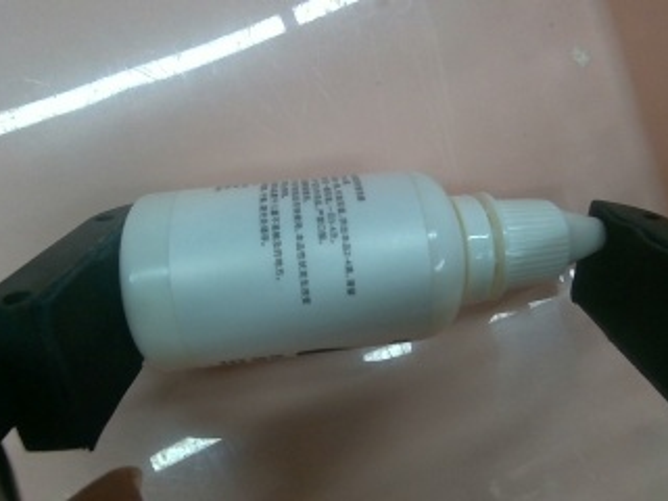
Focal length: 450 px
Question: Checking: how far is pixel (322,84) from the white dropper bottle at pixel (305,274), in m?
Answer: 0.046

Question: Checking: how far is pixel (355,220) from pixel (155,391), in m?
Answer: 0.062

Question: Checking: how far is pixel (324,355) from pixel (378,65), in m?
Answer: 0.064

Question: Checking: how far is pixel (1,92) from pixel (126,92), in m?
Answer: 0.025

